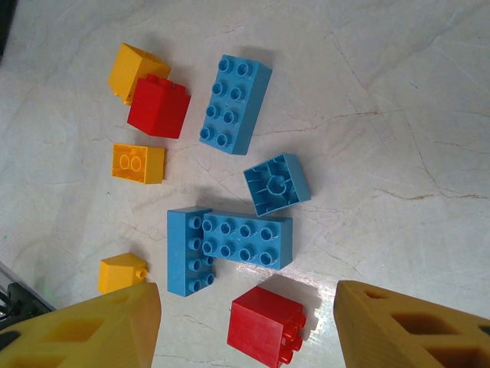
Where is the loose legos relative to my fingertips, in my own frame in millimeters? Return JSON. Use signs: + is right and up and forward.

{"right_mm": -6, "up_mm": 31, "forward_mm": 141}

